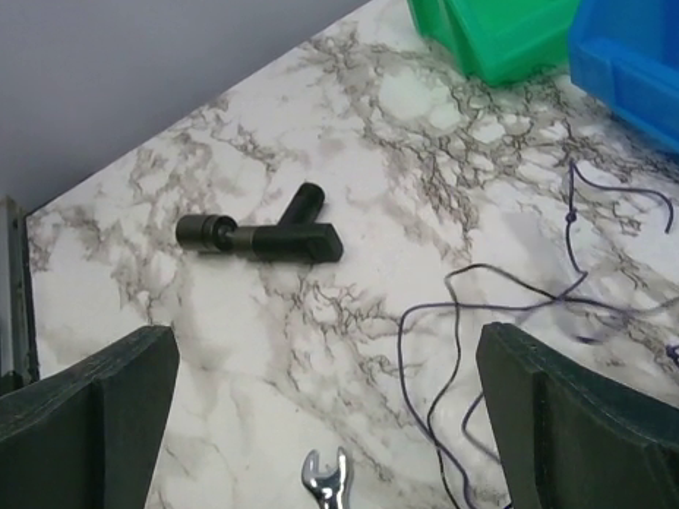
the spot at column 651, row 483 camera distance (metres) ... 0.06
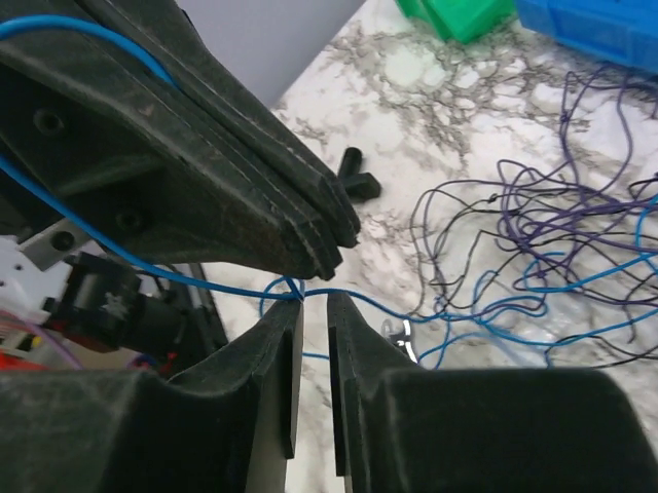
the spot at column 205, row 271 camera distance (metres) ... 0.52
